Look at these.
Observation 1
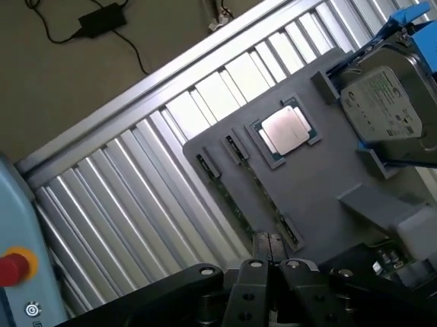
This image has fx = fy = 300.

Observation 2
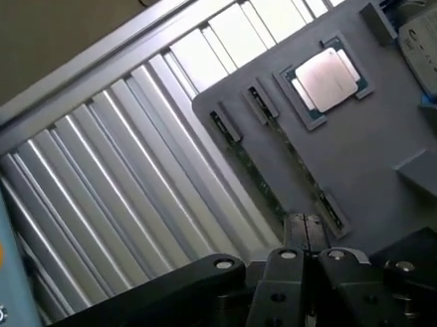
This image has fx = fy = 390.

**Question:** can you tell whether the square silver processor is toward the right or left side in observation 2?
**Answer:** right

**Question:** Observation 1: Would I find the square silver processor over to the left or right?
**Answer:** right

